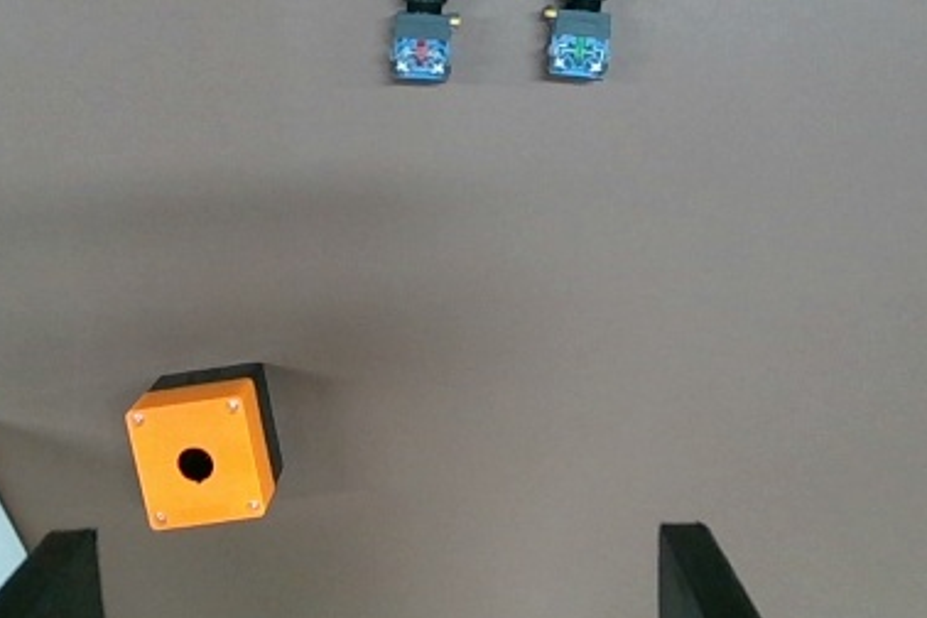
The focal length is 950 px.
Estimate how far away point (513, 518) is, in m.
0.628
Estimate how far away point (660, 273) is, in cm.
59.7
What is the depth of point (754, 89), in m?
0.576
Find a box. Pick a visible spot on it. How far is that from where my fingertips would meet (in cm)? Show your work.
Where the fingertips would meet: pixel (380, 543), depth ≈ 16.4 cm
Box: pixel (204, 447), depth ≈ 55.8 cm
Ahead = object depth - fingertip depth = 55.8 - 16.4 = 39.4 cm
Right of the fingertips ≈ -12.9 cm
Down from the fingertips ≈ 8.7 cm
Total distance = sqrt(ahead^2 + right^2 + down^2) = sqrt(39.4^2 + (-12.9)^2 + 8.7^2) = 42.4 cm
